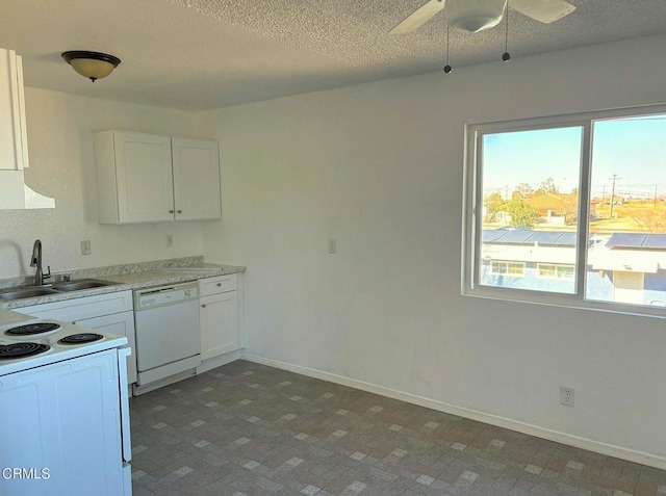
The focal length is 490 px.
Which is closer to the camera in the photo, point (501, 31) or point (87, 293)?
point (501, 31)

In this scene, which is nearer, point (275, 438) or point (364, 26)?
point (364, 26)

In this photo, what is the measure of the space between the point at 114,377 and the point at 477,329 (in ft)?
7.35

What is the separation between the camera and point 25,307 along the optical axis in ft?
10.1

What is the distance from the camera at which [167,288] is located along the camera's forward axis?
392 cm

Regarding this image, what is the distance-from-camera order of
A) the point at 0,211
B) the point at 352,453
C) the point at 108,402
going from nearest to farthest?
the point at 108,402 → the point at 352,453 → the point at 0,211

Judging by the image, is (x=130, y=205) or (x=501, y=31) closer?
(x=501, y=31)

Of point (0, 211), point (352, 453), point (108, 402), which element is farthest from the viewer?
point (0, 211)

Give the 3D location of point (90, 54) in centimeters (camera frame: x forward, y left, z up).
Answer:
(275, 138, 110)

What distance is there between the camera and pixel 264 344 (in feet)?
14.8

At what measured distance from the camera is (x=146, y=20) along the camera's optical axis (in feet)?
7.56

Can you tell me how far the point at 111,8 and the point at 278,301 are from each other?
107 inches

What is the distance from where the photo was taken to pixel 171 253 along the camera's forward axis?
15.3 feet

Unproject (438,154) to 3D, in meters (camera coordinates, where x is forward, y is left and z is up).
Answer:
(3.35, -0.73, 0.64)

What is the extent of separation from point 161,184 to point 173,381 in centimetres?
168

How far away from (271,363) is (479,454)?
212cm

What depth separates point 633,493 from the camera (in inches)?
98.3

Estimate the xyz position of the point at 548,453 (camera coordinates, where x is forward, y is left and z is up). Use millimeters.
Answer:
(2891, -1283, -1224)

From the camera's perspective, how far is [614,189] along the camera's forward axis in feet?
9.27

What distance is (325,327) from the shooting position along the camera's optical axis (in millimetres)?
4055

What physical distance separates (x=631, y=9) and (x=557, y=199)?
111cm

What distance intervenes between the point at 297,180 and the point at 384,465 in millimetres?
2320

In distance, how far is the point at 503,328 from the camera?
126 inches
